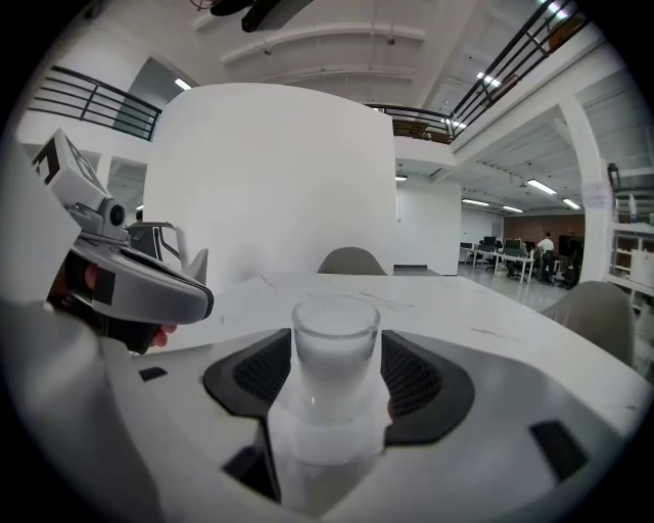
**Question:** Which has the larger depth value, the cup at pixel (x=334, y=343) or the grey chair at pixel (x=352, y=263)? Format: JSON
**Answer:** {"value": "grey chair"}

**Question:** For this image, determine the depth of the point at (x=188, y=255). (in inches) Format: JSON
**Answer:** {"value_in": 62.5}

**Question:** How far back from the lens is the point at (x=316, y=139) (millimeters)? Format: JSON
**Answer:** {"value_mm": 1218}

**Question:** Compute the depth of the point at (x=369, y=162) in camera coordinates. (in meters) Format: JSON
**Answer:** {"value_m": 1.202}

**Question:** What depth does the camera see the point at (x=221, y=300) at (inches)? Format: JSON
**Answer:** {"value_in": 10.7}

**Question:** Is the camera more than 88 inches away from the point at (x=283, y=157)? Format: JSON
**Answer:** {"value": false}

